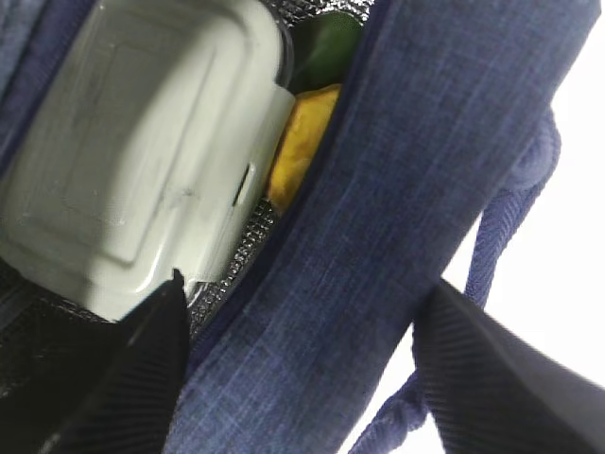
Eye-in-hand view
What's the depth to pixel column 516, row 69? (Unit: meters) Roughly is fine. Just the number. 0.10
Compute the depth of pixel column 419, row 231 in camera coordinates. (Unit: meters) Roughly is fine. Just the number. 0.11
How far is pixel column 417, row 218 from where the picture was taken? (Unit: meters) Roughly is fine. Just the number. 0.11
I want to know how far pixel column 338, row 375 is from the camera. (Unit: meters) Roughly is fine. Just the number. 0.12
